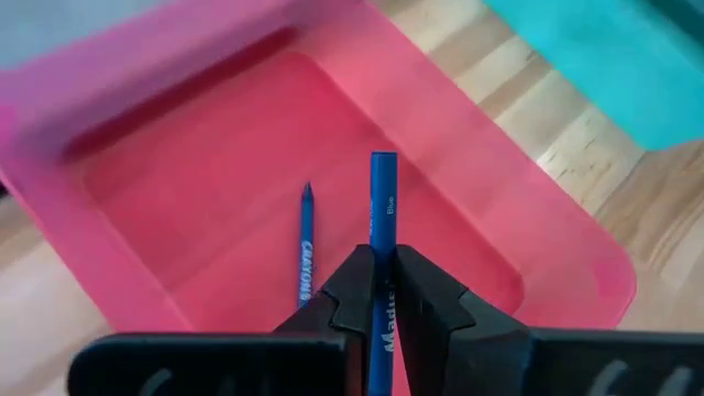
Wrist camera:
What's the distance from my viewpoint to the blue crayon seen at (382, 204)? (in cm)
The blue crayon seen at (382, 204) sits about 9.8 cm away.
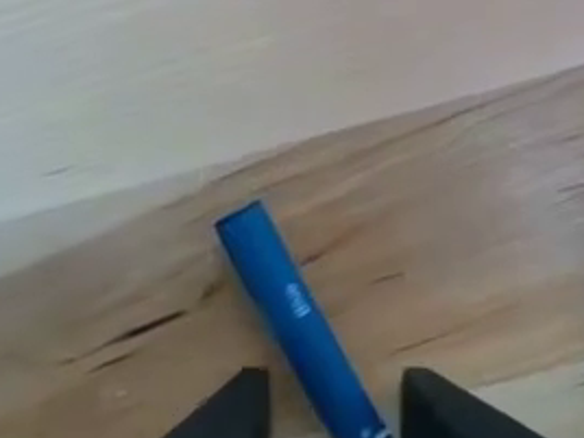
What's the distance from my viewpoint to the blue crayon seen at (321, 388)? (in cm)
The blue crayon seen at (321, 388) sits about 10.6 cm away.
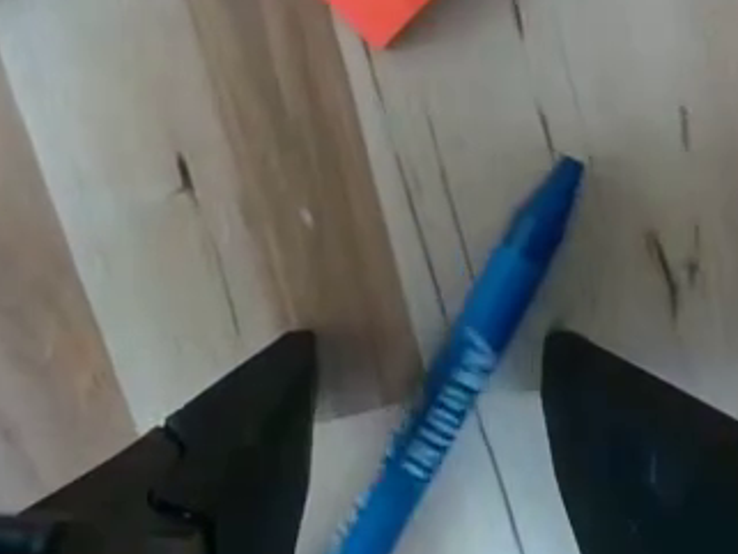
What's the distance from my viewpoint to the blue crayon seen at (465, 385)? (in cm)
The blue crayon seen at (465, 385) sits about 10.4 cm away.
